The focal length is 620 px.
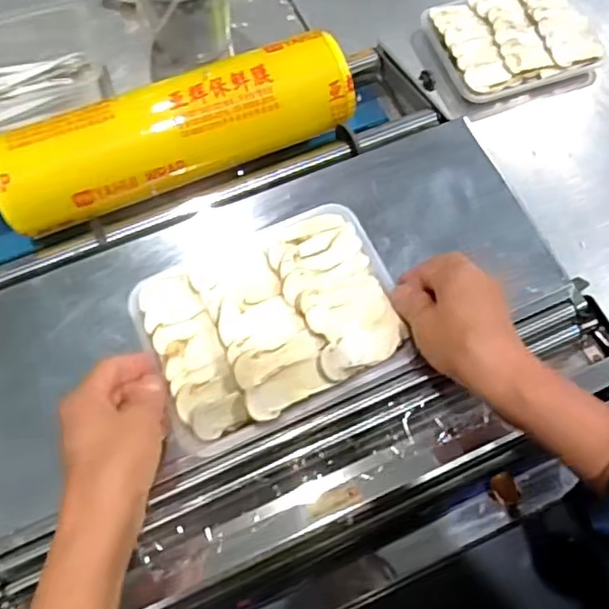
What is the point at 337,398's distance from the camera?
0.432 m

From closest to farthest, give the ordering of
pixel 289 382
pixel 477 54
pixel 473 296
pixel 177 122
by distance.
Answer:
pixel 473 296 < pixel 289 382 < pixel 177 122 < pixel 477 54

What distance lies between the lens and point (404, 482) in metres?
0.433

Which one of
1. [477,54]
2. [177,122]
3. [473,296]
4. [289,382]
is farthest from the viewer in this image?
[477,54]

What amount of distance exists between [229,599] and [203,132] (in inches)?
13.92

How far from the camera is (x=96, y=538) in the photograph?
33.6 centimetres

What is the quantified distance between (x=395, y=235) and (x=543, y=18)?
1.203ft

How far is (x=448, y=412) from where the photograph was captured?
17.48 inches

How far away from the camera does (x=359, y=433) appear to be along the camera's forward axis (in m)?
0.434

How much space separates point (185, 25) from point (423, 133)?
1.056 feet

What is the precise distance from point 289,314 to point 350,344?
0.048 m

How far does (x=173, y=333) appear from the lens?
1.415ft

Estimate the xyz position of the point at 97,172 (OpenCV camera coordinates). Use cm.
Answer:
(-17.1, -11.0, 50.6)

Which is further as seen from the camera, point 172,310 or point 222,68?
point 222,68

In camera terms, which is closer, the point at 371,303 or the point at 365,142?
the point at 371,303

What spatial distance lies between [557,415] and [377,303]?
15.1 cm

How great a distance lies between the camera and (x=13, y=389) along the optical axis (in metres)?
0.443

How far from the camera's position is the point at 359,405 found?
0.436 metres

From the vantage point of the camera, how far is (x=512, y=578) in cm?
45.1

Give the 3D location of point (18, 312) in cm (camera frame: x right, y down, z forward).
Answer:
(-20.8, 0.5, 45.3)

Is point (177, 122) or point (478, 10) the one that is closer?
point (177, 122)

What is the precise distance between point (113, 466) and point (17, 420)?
0.125 metres

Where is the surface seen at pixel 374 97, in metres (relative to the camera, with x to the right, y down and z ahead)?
(0.076, -0.227, 0.660)
